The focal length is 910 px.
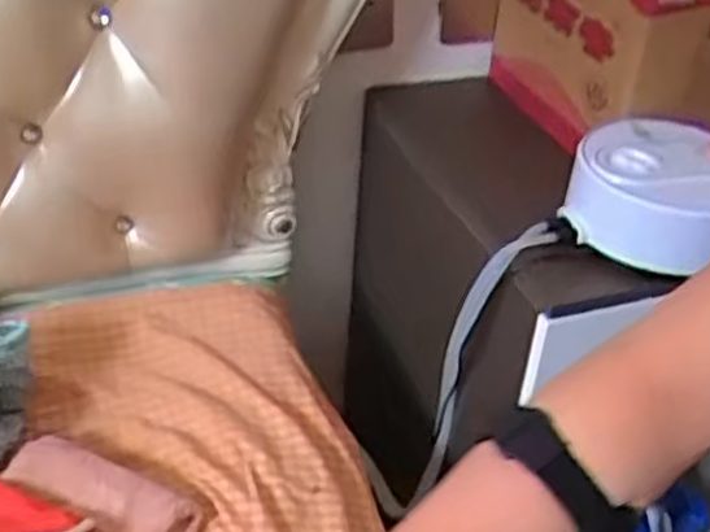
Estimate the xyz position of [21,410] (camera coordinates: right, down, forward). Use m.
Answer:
(-0.376, 0.163, 1.029)

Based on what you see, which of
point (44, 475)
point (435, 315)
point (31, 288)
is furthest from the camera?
point (435, 315)

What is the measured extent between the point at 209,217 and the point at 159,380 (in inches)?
9.16

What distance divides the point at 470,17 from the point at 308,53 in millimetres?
338

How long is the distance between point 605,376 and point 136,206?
806 millimetres

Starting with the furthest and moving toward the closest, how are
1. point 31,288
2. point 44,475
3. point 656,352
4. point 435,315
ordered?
point 435,315
point 31,288
point 44,475
point 656,352

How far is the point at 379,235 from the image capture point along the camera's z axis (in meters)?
1.448

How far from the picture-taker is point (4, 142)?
103.4cm

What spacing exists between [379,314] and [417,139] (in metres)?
0.289

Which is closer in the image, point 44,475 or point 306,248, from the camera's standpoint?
point 44,475

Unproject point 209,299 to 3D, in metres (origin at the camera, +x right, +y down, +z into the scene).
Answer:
(-0.188, 0.043, 1.182)

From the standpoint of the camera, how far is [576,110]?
144.7 centimetres

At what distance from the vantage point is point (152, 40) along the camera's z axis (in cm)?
108.2

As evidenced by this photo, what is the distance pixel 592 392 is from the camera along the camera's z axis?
1.371 ft

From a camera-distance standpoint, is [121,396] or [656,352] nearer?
[656,352]

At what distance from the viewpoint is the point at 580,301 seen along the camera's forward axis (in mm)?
955

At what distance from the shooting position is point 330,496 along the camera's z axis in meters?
0.993

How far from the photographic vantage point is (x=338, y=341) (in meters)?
1.829

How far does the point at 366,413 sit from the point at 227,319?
0.420m

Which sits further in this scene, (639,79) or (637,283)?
(639,79)

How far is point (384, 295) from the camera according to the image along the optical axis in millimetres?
1467

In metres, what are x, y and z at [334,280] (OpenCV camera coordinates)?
(-0.039, 0.028, 1.717)

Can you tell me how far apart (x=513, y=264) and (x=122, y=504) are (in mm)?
476
